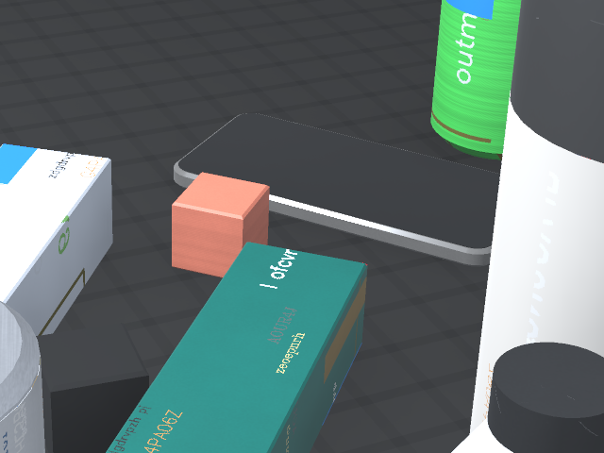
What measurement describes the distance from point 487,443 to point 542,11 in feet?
0.337

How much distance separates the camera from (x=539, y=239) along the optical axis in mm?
390

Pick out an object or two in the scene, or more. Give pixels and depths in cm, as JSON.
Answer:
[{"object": "phone", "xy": [356, 186], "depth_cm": 65.9}]

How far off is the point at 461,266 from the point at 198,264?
10.5cm

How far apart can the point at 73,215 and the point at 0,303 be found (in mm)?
192

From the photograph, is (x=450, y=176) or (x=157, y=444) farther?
(x=450, y=176)

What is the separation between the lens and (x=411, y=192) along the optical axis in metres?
0.656

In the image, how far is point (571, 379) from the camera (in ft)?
1.153

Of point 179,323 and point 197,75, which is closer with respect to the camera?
point 179,323

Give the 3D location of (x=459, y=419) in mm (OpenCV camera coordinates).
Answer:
(54, 66, 530)

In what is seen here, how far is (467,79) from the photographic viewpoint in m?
0.687

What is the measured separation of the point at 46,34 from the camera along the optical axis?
2.663ft

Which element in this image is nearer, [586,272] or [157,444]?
[586,272]

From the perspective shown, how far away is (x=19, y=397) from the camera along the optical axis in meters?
0.350

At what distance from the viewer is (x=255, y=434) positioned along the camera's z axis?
460 millimetres

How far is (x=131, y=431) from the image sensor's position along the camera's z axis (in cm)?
45.8

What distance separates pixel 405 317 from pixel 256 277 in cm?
7.4

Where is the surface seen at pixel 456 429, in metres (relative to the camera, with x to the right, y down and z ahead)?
(0.052, 0.069, 0.525)
